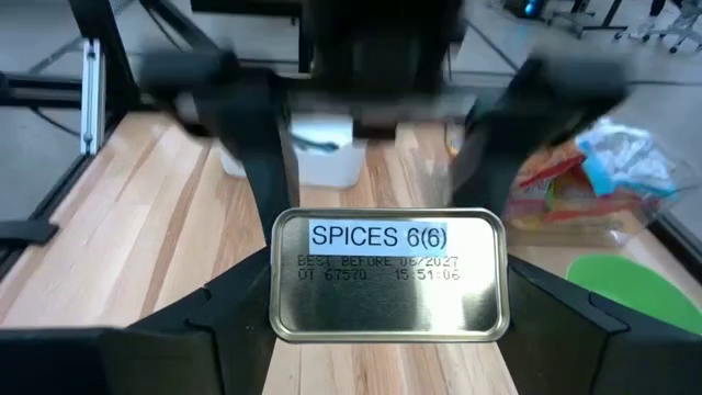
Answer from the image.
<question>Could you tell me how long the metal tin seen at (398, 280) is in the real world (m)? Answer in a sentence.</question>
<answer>The physical length of the metal tin seen at (398, 280) comes to roughly 0.057 metres.</answer>
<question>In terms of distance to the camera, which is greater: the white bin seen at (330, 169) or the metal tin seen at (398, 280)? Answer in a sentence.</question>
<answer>Comparing the metal tin seen at (398, 280) and the white bin seen at (330, 169), the more distant object is the white bin.</answer>
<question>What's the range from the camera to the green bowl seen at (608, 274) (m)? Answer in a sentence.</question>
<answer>Looking through the camera, the green bowl seen at (608, 274) is about 0.360 metres away.</answer>
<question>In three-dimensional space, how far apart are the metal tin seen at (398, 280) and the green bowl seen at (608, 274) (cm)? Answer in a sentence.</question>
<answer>The metal tin seen at (398, 280) and the green bowl seen at (608, 274) are 37.3 centimetres apart.</answer>
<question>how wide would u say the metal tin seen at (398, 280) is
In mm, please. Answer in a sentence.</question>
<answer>To grasp the metal tin seen at (398, 280), the gripper must open about 32 millimetres.</answer>
